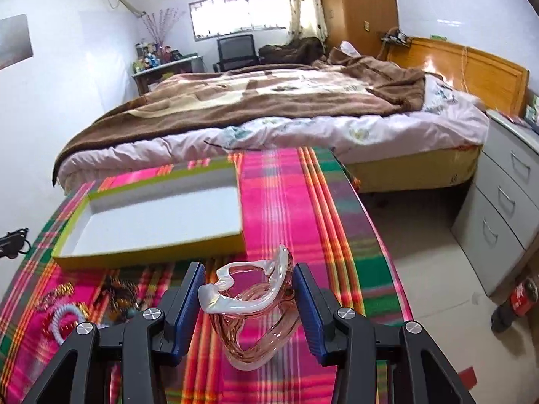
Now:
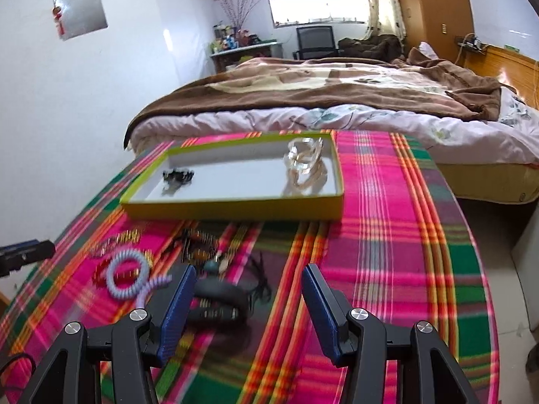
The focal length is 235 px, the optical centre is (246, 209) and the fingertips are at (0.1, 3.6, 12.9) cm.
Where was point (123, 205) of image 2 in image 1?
[55, 259]
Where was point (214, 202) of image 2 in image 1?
[128, 253]
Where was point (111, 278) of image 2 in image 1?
[57, 331]
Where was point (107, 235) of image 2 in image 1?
[46, 289]
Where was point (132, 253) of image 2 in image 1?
[69, 306]
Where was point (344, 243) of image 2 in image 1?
[248, 275]
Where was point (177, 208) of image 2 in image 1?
[100, 259]
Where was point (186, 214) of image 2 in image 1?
[108, 264]
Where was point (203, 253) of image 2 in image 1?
[126, 301]
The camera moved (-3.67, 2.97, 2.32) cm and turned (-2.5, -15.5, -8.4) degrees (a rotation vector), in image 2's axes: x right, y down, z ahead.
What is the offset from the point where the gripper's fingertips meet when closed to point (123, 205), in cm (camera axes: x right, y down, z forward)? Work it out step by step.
Same point in image 1: (55, 259)
Lens distortion: too large to triangulate
Estimated depth ≈ 28.8 cm
Right of the camera ≈ -16.7 cm
Down from the camera ≈ -0.6 cm
From the fingertips = (right, down, depth) − fingertips = (-16.7, -0.6, 28.8) − (0.1, 3.6, 12.9) = (-16.8, -4.2, 15.9) cm
If I closed now, would that point be between the fingertips? no
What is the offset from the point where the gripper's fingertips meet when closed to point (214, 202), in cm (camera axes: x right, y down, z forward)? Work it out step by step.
Same point in image 1: (128, 253)
Lens distortion: too large to triangulate
Estimated depth ≈ 24.3 cm
Right of the camera = (x − centre x) × depth / focal length = (214 − 246) × 24.3 / 235 = -3.3 cm
Down from the camera = (y − centre y) × depth / focal length = (202 − 209) × 24.3 / 235 = -0.7 cm
From the fingertips = (right, down, depth) − fingertips = (-3.3, -0.7, 24.3) − (0.1, 3.6, 12.9) = (-3.4, -4.3, 11.4) cm
If I closed now, would that point be between the fingertips? no
